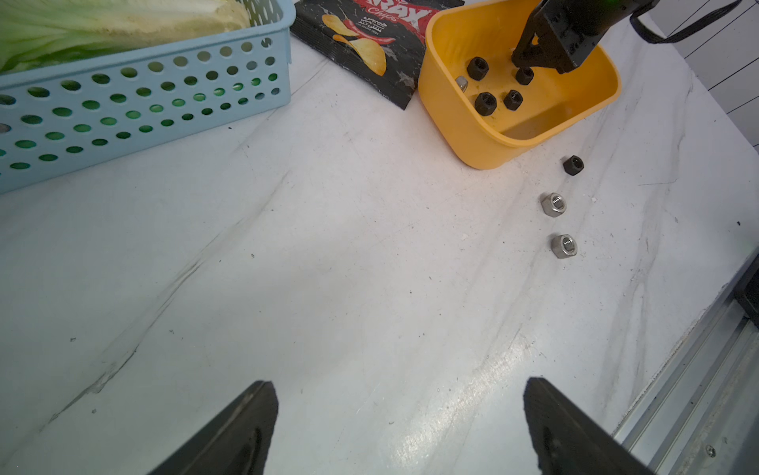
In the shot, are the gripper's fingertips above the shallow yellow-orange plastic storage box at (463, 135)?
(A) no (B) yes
(A) no
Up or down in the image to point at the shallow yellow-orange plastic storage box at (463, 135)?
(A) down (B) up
(B) up
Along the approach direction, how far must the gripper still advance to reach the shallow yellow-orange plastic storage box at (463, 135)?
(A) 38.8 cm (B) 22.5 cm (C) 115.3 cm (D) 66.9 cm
(B) 22.5 cm
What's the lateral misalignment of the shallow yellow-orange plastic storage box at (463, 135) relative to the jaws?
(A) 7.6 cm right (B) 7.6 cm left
(A) 7.6 cm right
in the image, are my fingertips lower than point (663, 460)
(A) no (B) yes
(A) no
